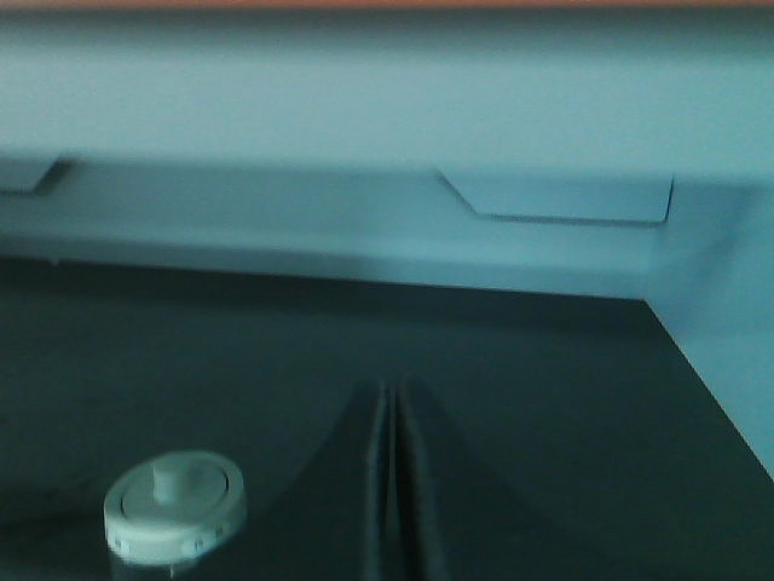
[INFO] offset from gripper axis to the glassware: Left: 0.120 m, then down: 0.182 m
